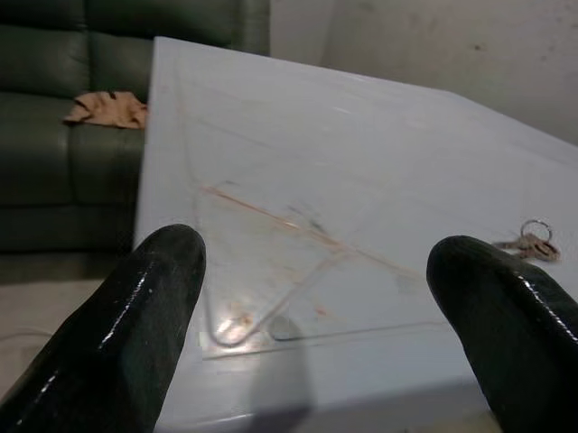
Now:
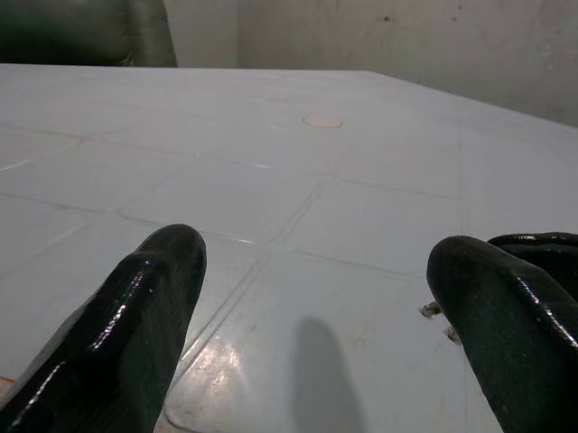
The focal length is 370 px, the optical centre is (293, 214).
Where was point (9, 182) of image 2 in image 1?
[221, 126]
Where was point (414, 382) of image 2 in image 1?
hidden
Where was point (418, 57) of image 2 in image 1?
[501, 87]
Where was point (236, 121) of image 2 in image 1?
[354, 114]
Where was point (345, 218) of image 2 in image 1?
[451, 194]
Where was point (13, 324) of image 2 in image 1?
[272, 202]
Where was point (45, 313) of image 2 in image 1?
[286, 201]
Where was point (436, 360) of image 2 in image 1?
hidden
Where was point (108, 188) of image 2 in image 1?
[285, 142]
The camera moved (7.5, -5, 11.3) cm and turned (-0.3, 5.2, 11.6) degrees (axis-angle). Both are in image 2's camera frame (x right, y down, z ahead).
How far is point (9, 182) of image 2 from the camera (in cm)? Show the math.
Match in image 1: (221, 126)
Lens distortion: small
With the camera's turn undone = (221, 126) rotated by (0.3, -5.2, -11.6) degrees = (169, 142)
Parallax in x = 169 - 9 = 160 px
Pixels from centre = 169 - 293 = -124 px
Depth = (focal length * move right - pixels from centre * move ahead) / parallax = (370 * 7.5 - (-124) * 11.3) / 160 = (2775 - (-1401.2)) / 160 = 4176.2 / 160 = 26.1 cm
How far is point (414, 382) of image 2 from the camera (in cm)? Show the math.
Match in image 1: hidden, so can't triangulate
Depth by eye: about 14.2 cm
